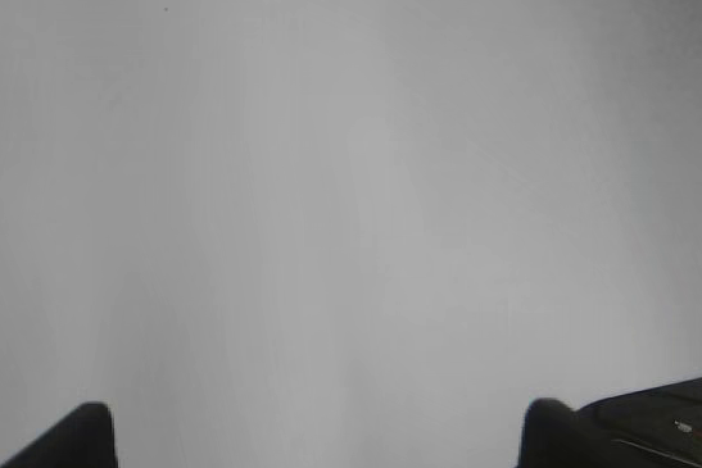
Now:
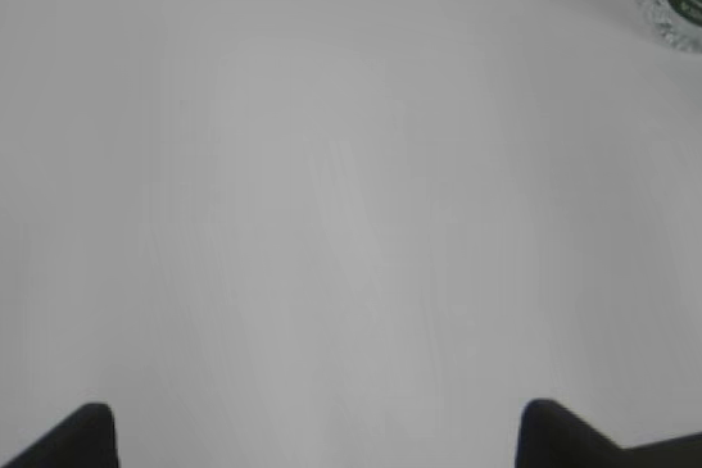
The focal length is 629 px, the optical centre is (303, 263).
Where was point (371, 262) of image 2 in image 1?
[381, 200]
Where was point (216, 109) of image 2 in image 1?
[208, 17]
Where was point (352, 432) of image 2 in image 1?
[359, 380]
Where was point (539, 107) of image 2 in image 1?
[575, 9]
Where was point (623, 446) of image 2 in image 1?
[628, 392]
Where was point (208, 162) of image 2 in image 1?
[203, 83]
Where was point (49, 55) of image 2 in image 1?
out of view
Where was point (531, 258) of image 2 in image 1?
[552, 193]
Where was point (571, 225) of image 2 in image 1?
[598, 154]
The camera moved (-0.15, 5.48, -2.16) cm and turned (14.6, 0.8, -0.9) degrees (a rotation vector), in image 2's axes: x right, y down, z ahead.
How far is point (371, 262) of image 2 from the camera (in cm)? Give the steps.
In image 1: (381, 200)
Lens distortion: small
With the camera's turn undone = (381, 200) rotated by (-14.6, -0.8, 0.9) degrees = (372, 362)
Parallax in y = 362 - 262 = 100 px
Pixels from centre = 362 - 263 = 99 px
Depth = (focal length × move down - pixels from centre × move ahead) / parallax = (629 × 5.48 - 99 × (-2.16)) / 100 = (3446.92 - (-213.84)) / 100 = 3660.76 / 100 = 36.6 cm
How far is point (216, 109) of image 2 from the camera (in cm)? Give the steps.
In image 1: (208, 17)
Lens distortion: small
With the camera's turn undone = (208, 17) rotated by (-14.6, -0.8, 0.9) degrees = (208, 187)
Parallax in y = 187 - 109 = 78 px
Pixels from centre = 187 - 263 = -76 px
Depth = (focal length × move down - pixels from centre × move ahead) / parallax = (629 × 5.48 - (-76) × (-2.16)) / 78 = (3446.92 - 164.16) / 78 = 3282.76 / 78 = 42.1 cm
